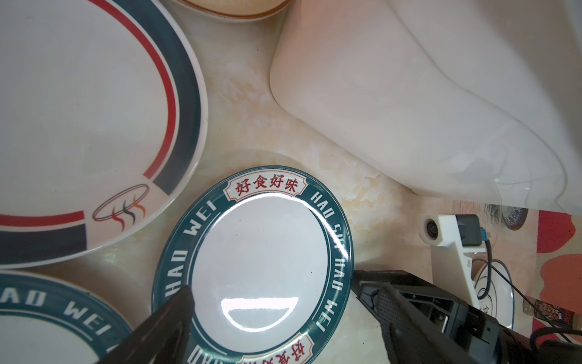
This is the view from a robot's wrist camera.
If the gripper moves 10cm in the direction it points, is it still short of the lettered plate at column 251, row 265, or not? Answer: no
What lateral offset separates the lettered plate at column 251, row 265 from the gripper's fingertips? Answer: left: 3.2cm
